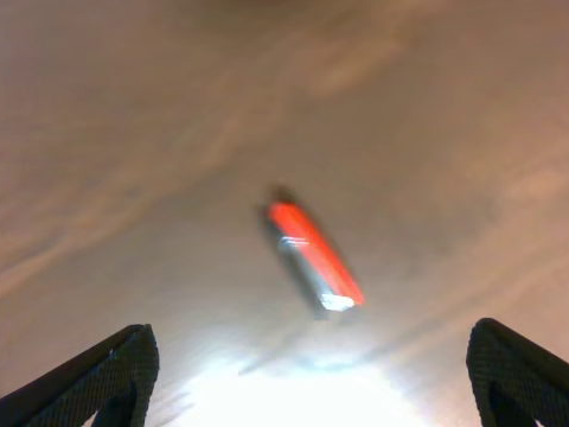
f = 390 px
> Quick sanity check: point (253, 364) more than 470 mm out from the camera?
no
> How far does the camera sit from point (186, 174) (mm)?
325 mm
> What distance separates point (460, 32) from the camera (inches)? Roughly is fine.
13 in
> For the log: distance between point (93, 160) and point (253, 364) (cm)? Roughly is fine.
22 cm
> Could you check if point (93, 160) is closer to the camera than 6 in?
no
